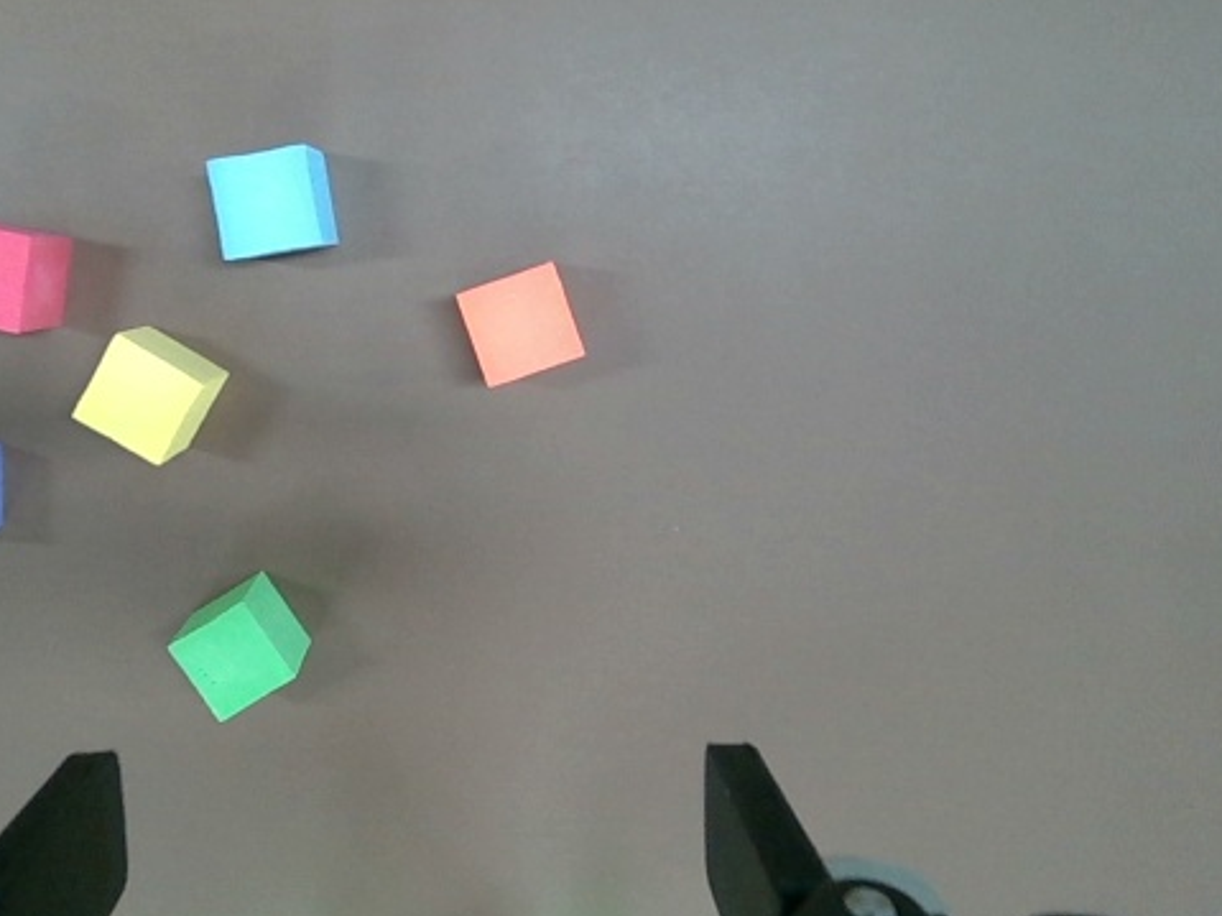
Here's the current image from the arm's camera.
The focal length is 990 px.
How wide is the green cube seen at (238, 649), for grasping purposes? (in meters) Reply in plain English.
The estimated width of the green cube seen at (238, 649) is 0.076 meters.

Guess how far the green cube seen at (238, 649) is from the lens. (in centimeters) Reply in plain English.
The range from the camera to the green cube seen at (238, 649) is 62.9 centimeters.

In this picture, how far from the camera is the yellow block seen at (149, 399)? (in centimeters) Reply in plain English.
Relative to the camera, the yellow block seen at (149, 399) sits at a depth of 60.5 centimeters.

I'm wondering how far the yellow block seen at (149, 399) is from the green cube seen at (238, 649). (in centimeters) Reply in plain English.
distance from the green cube seen at (238, 649) to the yellow block seen at (149, 399) is roughly 16.8 centimeters

